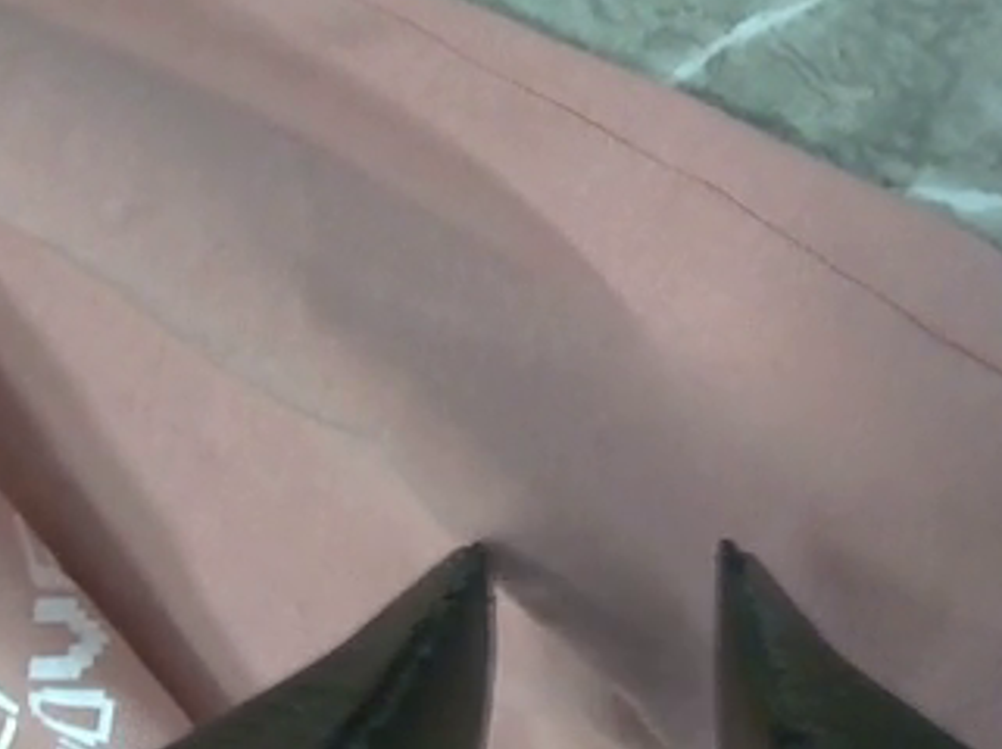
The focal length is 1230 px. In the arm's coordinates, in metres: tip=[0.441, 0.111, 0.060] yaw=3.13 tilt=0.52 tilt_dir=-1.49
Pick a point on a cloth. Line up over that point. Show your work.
Cloth: at (123, 273)
Spot straight below the gripper: (619, 477)
Gap right in the image ≈ -0.065 m
Gap up in the image ≈ 0.031 m
Image right, in the arm's axes = (cos(yaw), sin(yaw)) = (cos(3.13), sin(3.13)) = (-1.000, 0.012)
Image up, in the arm's axes = (-sin(yaw), cos(yaw)) = (-0.012, -1.000)
Move = gap right × image right + gap up × image up = -0.065 × (-1.000, 0.012) + 0.031 × (-0.012, -1.000) = (0.065, -0.032) m
Target = tip + move = (0.441, 0.111) + (0.065, -0.032) = (0.506, 0.079) m
Distance to move = √(0.065² + (-0.032)²) = 0.072 m
Lined up already (within 0.02 m)? 0.072 ≥ 0.02, so no
